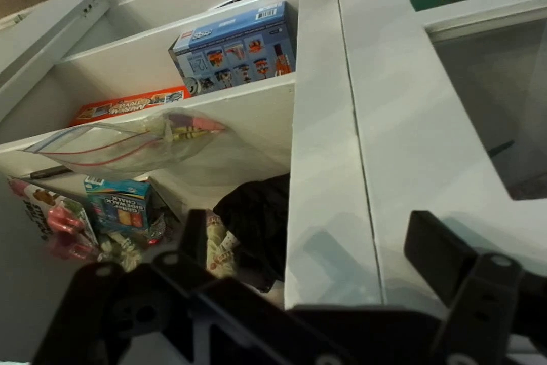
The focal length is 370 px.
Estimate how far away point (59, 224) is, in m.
0.557
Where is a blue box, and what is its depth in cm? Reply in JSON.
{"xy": [230, 53], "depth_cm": 61.2}
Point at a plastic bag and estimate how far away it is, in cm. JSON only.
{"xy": [107, 151], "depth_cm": 36.3}
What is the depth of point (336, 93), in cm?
29.4
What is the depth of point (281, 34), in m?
0.578
